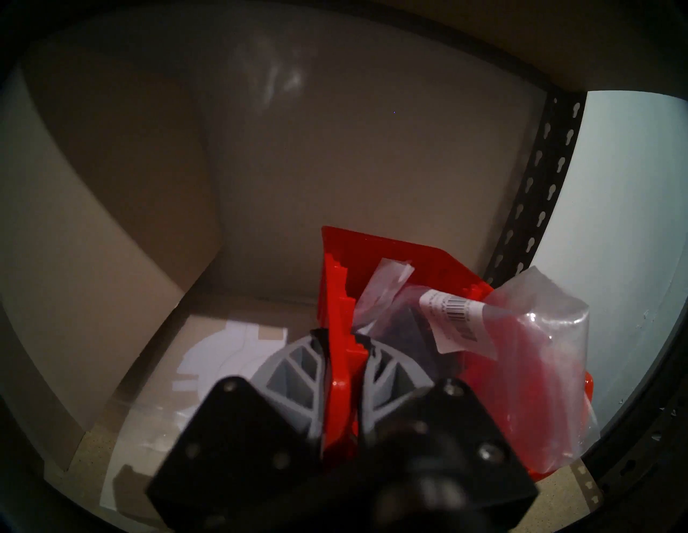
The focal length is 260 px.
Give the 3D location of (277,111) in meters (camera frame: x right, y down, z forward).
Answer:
(-0.073, -0.174, 0.282)

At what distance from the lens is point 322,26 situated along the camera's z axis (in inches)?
9.52

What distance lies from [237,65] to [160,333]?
283 millimetres

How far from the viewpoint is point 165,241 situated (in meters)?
0.177

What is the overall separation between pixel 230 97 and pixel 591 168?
20.59 inches

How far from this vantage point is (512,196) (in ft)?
1.123

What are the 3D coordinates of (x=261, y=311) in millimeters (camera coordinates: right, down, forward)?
(-81, 47, 259)

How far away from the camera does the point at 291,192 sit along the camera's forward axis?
32.3cm

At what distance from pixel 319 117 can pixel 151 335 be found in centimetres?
27.2

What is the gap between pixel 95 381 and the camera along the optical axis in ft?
0.316

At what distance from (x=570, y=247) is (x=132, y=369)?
0.589 meters

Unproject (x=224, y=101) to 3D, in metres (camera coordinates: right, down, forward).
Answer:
(-0.133, -0.185, 0.271)

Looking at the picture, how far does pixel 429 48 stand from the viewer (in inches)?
10.10

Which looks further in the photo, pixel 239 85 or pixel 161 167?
pixel 239 85

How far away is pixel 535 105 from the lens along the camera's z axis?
0.288 metres

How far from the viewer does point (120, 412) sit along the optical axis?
128 millimetres

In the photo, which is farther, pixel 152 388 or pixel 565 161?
pixel 565 161

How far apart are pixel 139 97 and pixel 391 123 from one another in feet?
0.831

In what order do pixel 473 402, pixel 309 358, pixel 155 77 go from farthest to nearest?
pixel 155 77
pixel 309 358
pixel 473 402

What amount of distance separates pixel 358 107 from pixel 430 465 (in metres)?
0.326

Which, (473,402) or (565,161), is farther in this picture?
(565,161)

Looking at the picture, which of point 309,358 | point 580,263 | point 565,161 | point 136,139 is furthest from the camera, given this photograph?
point 580,263

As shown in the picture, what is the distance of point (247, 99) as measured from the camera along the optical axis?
273mm
